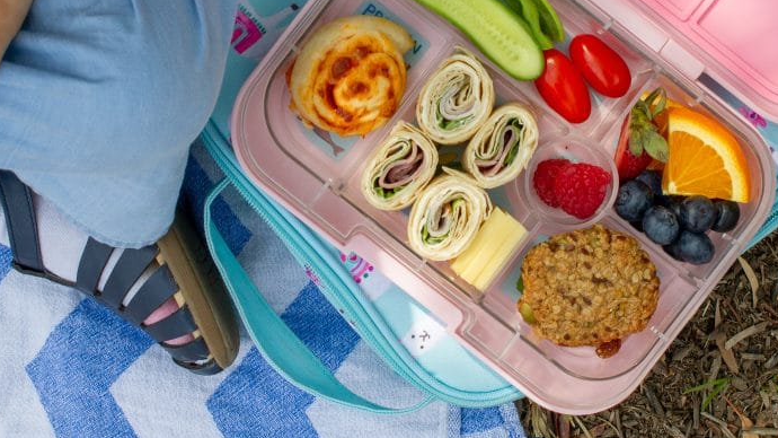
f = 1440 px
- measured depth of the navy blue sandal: 28.3 inches
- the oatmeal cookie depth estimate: 25.6 inches
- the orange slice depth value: 26.0 inches
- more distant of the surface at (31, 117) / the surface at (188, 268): the surface at (188, 268)
